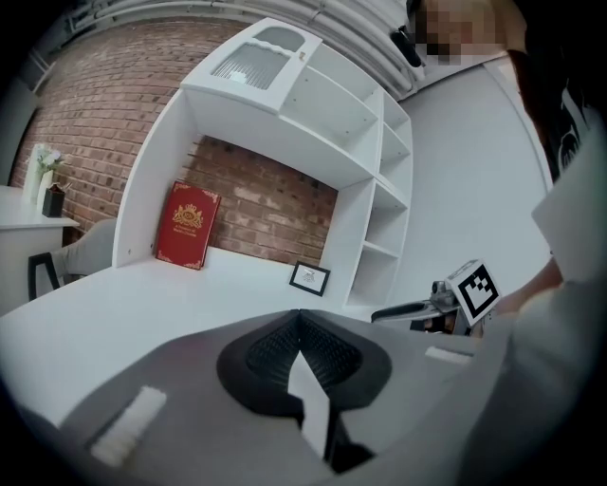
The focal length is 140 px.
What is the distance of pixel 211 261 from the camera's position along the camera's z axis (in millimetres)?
498

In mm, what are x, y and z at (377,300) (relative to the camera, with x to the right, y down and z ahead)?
(382, 295, 629)

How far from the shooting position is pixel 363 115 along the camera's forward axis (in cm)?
50.5

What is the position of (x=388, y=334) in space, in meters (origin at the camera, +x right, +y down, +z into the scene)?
(0.049, 0.052, 0.064)

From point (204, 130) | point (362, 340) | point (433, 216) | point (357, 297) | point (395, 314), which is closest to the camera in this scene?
point (362, 340)

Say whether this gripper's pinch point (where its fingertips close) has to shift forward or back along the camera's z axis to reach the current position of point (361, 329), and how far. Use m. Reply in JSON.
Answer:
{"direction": "back", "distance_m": 0.037}

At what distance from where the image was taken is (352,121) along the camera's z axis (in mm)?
559

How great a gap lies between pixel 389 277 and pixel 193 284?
2.541ft

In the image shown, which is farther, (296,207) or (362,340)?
(296,207)

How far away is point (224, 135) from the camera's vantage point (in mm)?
438

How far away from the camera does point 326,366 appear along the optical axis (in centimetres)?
7.3

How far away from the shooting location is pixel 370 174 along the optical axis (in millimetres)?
479

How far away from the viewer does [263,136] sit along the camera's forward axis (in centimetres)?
42.2

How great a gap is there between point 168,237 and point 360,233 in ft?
2.207

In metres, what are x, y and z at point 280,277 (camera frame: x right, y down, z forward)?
(-0.091, 0.162, 0.616)

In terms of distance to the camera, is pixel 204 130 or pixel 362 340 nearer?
pixel 362 340

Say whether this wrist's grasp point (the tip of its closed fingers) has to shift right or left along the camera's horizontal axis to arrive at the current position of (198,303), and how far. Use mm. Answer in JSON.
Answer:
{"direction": "left", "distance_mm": 235}

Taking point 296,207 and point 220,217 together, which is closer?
point 220,217

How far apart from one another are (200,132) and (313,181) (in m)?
0.574

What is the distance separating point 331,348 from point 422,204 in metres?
1.187

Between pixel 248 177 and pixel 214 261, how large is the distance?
0.392 m

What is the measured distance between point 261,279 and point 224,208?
34.6cm

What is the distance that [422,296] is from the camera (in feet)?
2.306

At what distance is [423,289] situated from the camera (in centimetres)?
71.2

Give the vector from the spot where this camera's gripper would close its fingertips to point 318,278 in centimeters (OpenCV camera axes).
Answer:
(6.5, 10.6, 47.9)

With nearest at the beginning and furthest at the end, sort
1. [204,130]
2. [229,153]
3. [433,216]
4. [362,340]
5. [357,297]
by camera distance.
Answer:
[362,340] < [204,130] < [229,153] < [357,297] < [433,216]

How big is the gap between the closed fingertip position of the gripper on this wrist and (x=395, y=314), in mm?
202
